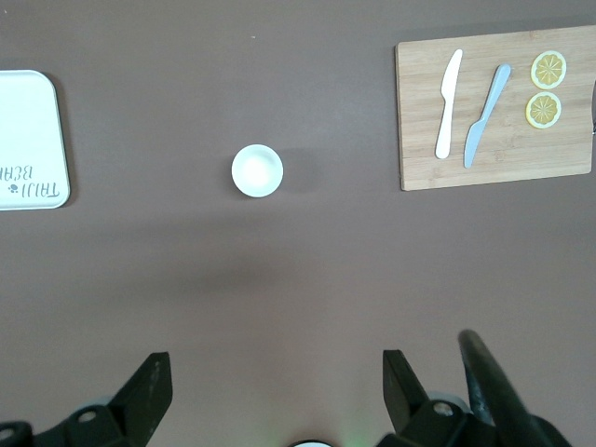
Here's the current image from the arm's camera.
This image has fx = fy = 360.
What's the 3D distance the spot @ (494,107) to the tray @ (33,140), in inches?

30.2 inches.

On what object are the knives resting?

A wooden cutting board

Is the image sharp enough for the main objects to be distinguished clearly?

Yes, the main objects are in reasonably clear focus under soft lighting.

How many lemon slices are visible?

Two lemon slices

